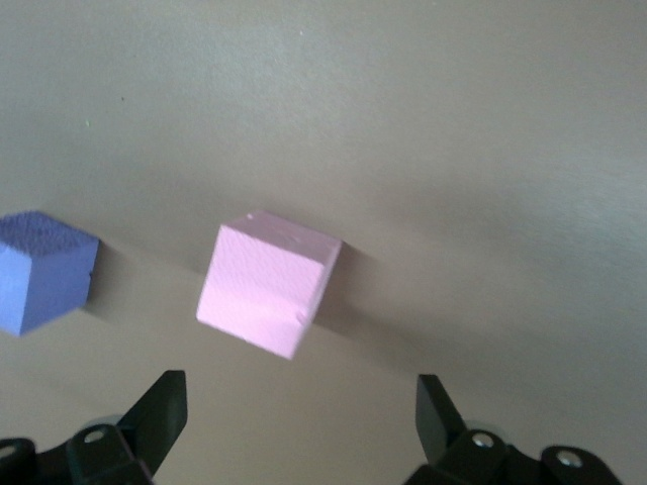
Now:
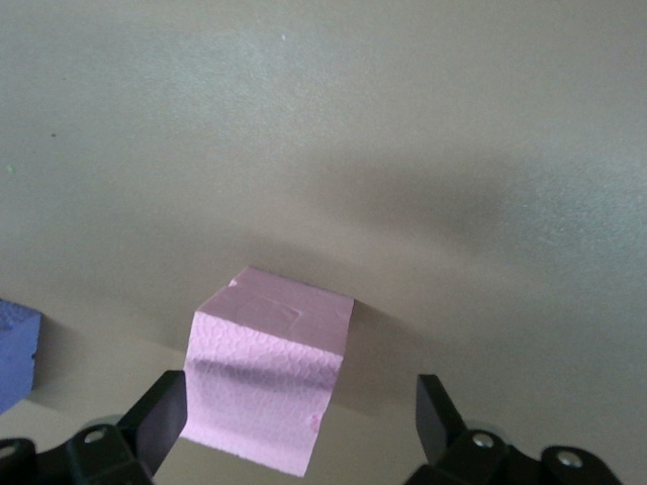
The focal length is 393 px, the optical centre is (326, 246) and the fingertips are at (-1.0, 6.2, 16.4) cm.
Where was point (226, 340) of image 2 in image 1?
[241, 246]
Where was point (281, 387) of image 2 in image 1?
[277, 286]
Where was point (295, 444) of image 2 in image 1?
[285, 331]
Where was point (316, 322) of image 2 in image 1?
[309, 246]
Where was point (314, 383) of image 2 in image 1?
[302, 284]
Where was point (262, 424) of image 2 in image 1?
[262, 315]
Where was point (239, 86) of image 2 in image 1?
[265, 68]
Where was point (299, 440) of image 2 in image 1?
[288, 328]
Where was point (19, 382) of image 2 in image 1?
[79, 292]
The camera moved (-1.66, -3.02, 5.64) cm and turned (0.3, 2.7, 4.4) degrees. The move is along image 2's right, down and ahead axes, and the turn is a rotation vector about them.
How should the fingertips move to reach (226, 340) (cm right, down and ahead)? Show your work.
Same point in image 1: (241, 246)
Lens distortion: small
With the camera's turn undone = (241, 246) rotated by (-0.3, -2.7, -4.4) degrees = (222, 255)
Disparity in y = 255 - 340 = -85 px
Pixels from centre = 255 - 246 = 9 px
Depth = (focal length * move down - pixels from centre * move ahead) / disparity = (393 * (-3.02) - 9 * 5.64) / (-85) = (-1186.86 - 50.76) / (-85) = -1237.62 / (-85) = 14.6 cm
Right of the camera = (x - centre x) * depth / focal length = (226 - 326) * 14.6 / 393 = -3.7 cm
Down from the camera = (y - centre y) * depth / focal length = (340 - 246) * 14.6 / 393 = 3.5 cm
Offset = (right, down, depth) - fingertips = (-3.7, 3.5, 14.6) - (-1.0, 6.2, 16.4) = (-2.7, -2.7, -1.8) cm
Between the fingers? no
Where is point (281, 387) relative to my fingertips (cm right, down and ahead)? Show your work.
Same point in image 1: (277, 286)
Lens distortion: small
With the camera's turn undone = (277, 286) rotated by (-0.3, -2.7, -4.4) degrees = (261, 293)
Disparity in y = 293 - 387 = -94 px
Pixels from centre = 293 - 246 = 47 px
Depth = (focal length * move down - pixels from centre * move ahead) / disparity = (393 * (-3.02) - 47 * 5.64) / (-94) = (-1186.86 - 265.08) / (-94) = -1451.94 / (-94) = 15.4 cm
Right of the camera = (x - centre x) * depth / focal length = (281 - 326) * 15.4 / 393 = -1.8 cm
Down from the camera = (y - centre y) * depth / focal length = (387 - 246) * 15.4 / 393 = 5.5 cm
Offset = (right, down, depth) - fingertips = (-1.8, 5.5, 15.4) - (-1.0, 6.2, 16.4) = (-0.8, -0.7, -1.0) cm
Between the fingers? yes
